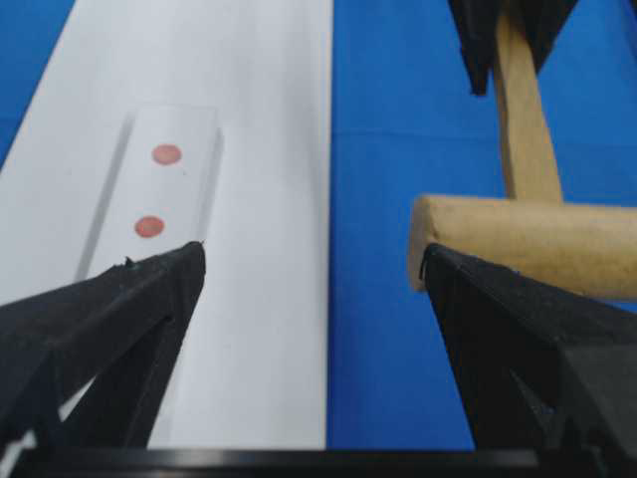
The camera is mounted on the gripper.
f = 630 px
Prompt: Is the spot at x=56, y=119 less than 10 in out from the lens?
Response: nope

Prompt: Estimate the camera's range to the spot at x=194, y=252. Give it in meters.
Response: 0.156 m

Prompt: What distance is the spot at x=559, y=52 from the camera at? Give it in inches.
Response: 21.9 in

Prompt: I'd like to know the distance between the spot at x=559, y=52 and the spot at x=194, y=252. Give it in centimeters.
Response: 50.0 cm

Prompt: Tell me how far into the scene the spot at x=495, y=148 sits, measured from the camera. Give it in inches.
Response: 18.9 in

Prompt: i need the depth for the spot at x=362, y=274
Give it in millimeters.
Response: 405 mm

